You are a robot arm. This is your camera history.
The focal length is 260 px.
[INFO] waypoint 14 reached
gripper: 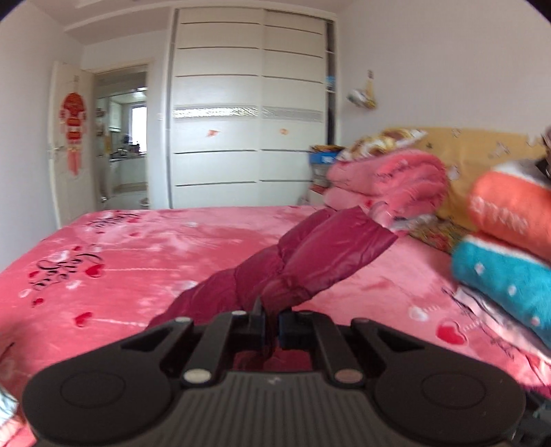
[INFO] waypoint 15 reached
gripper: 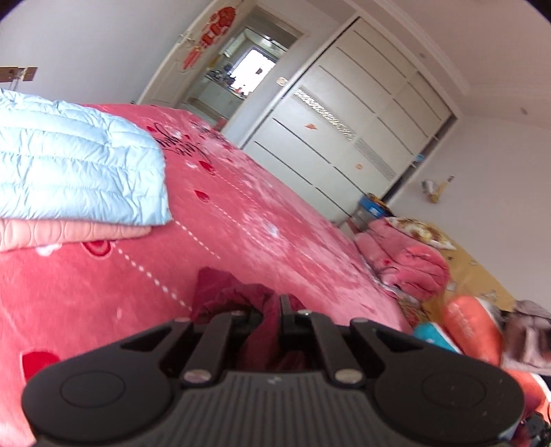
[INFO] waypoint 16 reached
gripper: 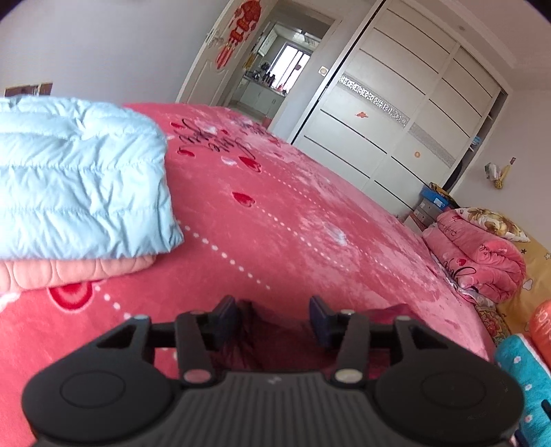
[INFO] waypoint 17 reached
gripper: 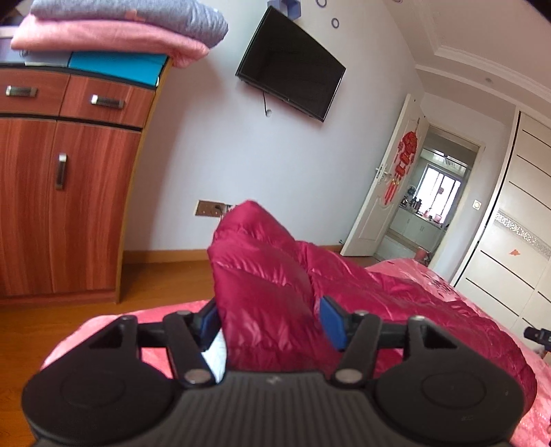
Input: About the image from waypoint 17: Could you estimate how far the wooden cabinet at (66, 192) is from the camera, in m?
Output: 0.54
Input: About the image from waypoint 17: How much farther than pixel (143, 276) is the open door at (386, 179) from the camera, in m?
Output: 1.36
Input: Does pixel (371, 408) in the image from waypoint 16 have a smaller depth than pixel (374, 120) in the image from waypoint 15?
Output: yes
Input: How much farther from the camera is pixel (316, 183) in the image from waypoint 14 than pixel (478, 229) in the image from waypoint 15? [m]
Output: 0.83
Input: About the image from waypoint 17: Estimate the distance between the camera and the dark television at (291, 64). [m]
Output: 1.01
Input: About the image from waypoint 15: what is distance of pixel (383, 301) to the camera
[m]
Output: 1.06
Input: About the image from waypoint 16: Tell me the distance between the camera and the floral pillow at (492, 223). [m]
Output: 0.90
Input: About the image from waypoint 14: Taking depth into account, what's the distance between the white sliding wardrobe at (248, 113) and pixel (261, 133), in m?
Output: 0.21
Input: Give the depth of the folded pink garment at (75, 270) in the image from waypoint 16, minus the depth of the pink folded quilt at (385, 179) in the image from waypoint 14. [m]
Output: -0.75
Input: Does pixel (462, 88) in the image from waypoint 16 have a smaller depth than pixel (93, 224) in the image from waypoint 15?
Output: no
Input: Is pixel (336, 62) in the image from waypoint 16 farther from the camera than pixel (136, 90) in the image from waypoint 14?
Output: no
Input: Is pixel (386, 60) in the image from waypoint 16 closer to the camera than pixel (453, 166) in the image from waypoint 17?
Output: yes
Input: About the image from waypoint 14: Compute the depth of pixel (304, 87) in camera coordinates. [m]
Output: 1.96
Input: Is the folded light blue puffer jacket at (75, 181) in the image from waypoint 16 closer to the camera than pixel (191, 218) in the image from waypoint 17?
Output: yes
